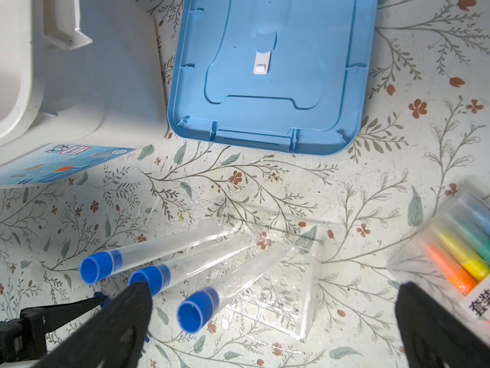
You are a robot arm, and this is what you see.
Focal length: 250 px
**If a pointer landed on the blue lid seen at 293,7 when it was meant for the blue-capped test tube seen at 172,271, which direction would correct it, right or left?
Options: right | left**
left

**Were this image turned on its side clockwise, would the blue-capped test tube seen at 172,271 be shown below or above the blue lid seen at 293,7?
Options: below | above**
above

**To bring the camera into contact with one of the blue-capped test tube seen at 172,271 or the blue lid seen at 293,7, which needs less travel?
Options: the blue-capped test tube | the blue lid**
the blue-capped test tube

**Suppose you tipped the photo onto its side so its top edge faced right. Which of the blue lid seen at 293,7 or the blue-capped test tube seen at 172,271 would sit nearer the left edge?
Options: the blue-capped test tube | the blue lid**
the blue-capped test tube

